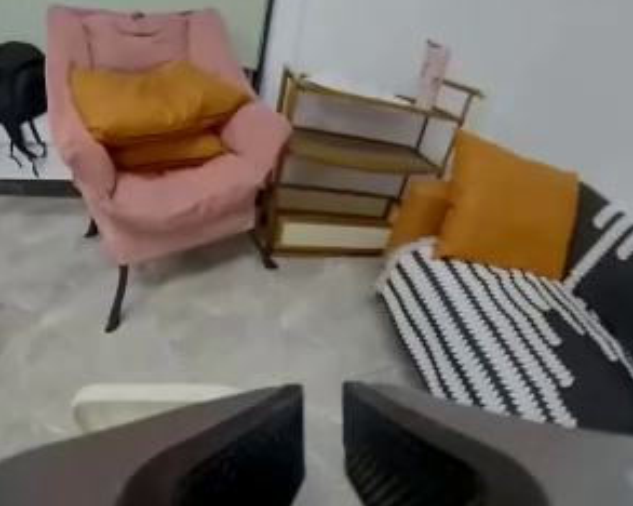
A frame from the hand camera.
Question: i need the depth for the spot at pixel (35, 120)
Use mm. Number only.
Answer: 1057

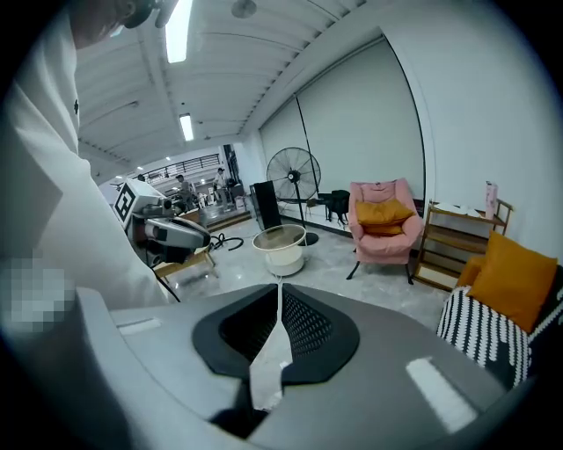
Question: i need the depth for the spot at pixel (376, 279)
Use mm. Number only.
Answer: 1086

